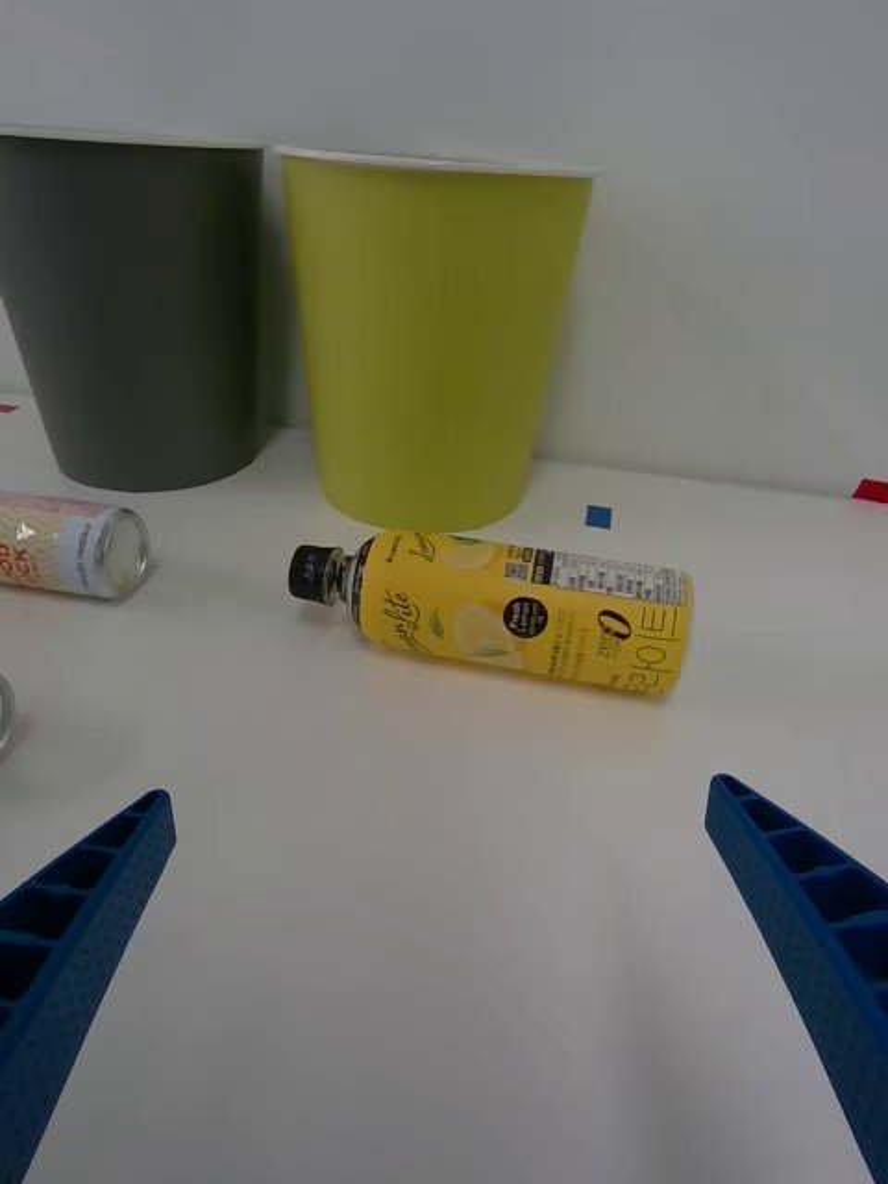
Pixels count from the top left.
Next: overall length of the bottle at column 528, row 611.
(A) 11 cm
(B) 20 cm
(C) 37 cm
(B) 20 cm
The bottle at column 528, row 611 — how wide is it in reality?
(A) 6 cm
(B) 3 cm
(A) 6 cm
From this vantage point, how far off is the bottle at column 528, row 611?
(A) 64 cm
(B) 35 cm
(B) 35 cm
